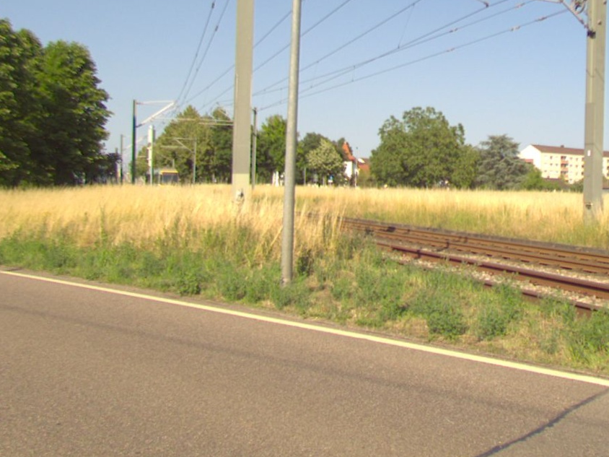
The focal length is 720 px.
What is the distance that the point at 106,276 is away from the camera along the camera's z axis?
11.3 m

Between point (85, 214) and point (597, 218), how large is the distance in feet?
39.4

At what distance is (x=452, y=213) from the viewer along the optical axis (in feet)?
75.1

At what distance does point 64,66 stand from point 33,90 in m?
2.50

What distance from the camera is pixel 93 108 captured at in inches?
1858

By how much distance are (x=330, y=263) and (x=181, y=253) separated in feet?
12.2

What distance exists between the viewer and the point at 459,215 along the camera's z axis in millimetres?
22354

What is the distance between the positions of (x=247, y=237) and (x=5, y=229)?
364 inches

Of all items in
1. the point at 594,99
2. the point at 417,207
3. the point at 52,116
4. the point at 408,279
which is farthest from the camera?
the point at 52,116

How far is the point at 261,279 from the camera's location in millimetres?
9746

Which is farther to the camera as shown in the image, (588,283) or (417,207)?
(417,207)

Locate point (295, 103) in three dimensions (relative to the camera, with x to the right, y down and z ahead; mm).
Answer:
(-98, -1556, 9210)

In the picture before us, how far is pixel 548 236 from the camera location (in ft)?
58.8

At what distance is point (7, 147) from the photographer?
134 ft

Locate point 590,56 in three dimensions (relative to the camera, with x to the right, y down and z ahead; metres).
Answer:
(7.37, -4.28, 17.54)

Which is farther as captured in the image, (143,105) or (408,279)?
(143,105)

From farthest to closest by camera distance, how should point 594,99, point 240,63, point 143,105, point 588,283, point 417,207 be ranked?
point 143,105 → point 417,207 → point 594,99 → point 240,63 → point 588,283

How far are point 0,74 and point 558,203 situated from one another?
3070 centimetres

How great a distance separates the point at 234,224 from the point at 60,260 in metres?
2.98

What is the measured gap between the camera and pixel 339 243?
11.8 meters

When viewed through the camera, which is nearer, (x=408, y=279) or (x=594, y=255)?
(x=408, y=279)

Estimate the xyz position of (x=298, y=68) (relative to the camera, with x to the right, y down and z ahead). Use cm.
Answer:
(-6, -198, 912)

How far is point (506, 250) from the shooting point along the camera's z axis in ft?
57.5
